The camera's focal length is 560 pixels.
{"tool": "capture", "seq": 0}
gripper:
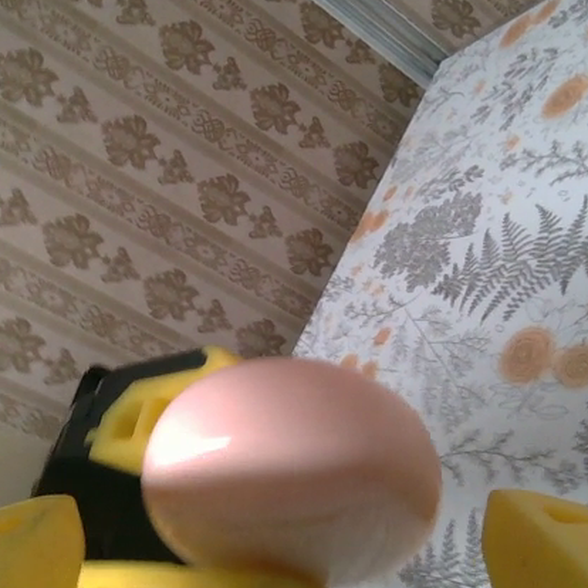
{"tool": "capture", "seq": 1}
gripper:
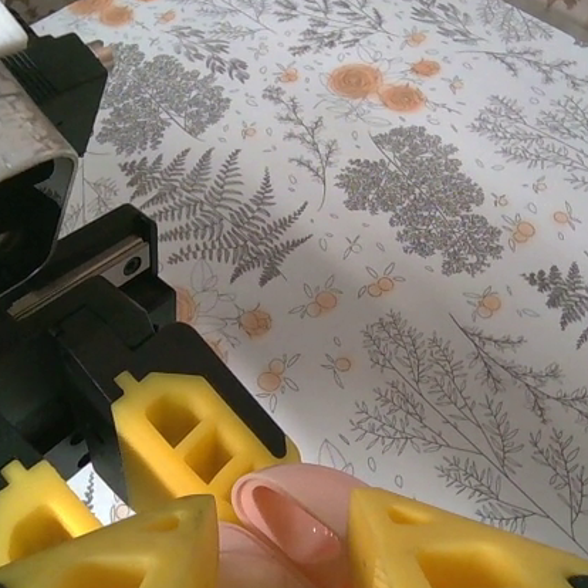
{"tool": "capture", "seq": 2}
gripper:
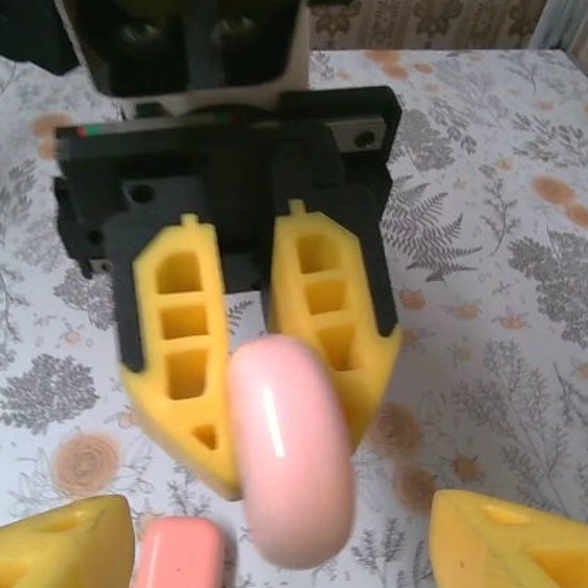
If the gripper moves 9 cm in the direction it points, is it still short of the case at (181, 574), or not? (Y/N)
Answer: Y
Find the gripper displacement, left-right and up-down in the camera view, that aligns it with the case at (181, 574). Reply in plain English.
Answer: About 5.0 cm left and 17.9 cm down.
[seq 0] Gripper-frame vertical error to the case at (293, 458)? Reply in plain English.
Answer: Moving 2.1 cm up aligns it.
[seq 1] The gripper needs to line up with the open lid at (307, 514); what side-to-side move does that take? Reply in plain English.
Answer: Best guess: 0.5 cm right.
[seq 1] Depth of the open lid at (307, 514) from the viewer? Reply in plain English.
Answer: Maybe 9.8 cm.
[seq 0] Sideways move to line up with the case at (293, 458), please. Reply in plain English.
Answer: About 0.1 cm right, I think.
